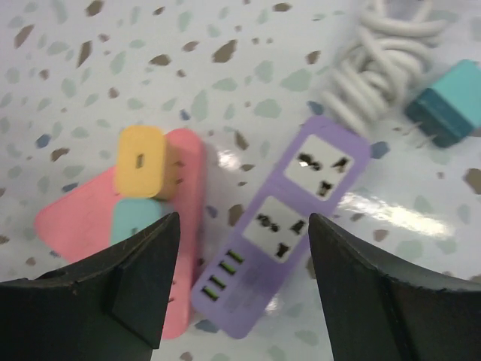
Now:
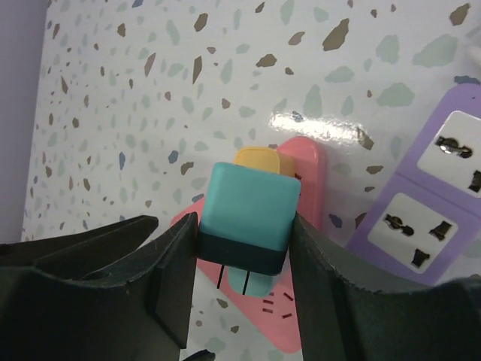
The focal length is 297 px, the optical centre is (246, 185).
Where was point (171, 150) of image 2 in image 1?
[42, 133]
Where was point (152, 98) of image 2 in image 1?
[23, 73]
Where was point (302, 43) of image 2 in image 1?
[195, 51]
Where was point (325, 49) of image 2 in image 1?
[214, 60]
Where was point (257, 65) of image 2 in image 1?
[151, 62]
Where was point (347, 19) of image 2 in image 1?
[235, 41]
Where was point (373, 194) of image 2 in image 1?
[245, 188]
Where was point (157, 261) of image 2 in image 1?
on the gripper
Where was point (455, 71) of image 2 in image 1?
[309, 96]
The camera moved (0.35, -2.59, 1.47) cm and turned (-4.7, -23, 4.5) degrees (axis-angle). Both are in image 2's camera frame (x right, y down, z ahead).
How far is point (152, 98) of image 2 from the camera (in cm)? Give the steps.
Same point in image 1: (23, 73)
Lens distortion: small
With the camera's turn undone = (23, 73) rotated by (4.7, 23, -4.5) degrees = (162, 79)
Disparity in y = 79 - 98 = -19 px
Pixels from centre = 79 - 185 = -106 px
Depth = (focal length × move down - pixels from centre × move ahead) / disparity = (297 × (-2.59) - (-106) × 1.47) / (-19) = (-769.23 - (-155.82)) / (-19) = -613.41 / (-19) = 32.3 cm
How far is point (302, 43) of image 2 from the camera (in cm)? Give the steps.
Same point in image 1: (195, 51)
Lens distortion: small
With the camera's turn undone = (195, 51) rotated by (4.7, 23, -4.5) degrees = (304, 19)
Disparity in y = 19 - 43 = -24 px
Pixels from centre = 19 - 185 = -166 px
Depth = (focal length × move down - pixels from centre × move ahead) / disparity = (297 × (-2.59) - (-166) × 1.47) / (-24) = (-769.23 - (-244.02)) / (-24) = -525.21 / (-24) = 21.9 cm
